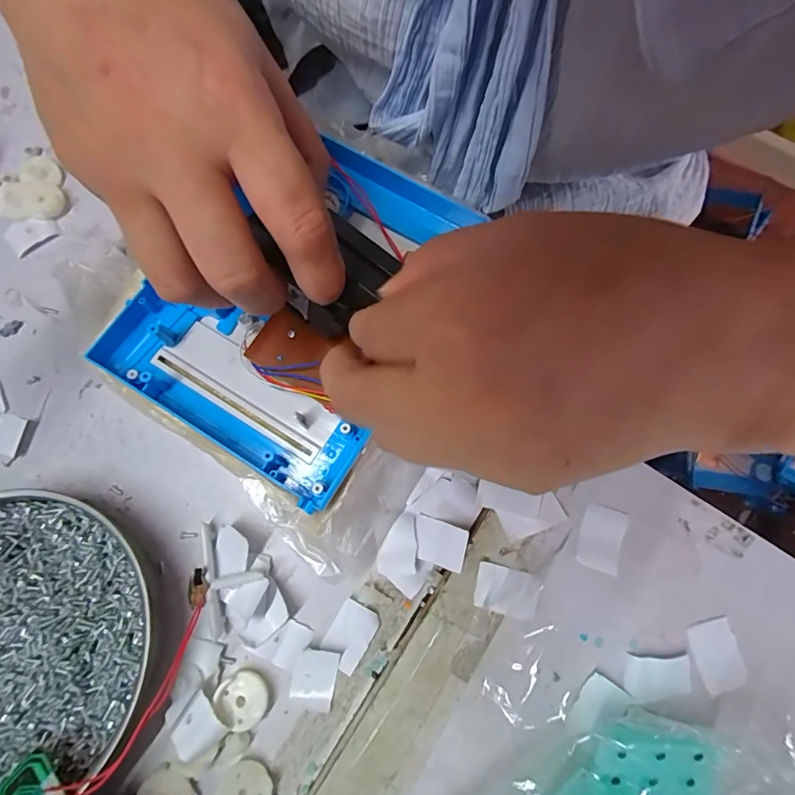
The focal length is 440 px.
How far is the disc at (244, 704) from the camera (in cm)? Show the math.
Edges: (240, 669), (240, 732)
Actual size ~ 2.9 cm
Size in the image = 732 - 669 = 63 px
Distance = focal length * actual size / size in the image = 440 * 2.9 / 63 = 20.3 cm
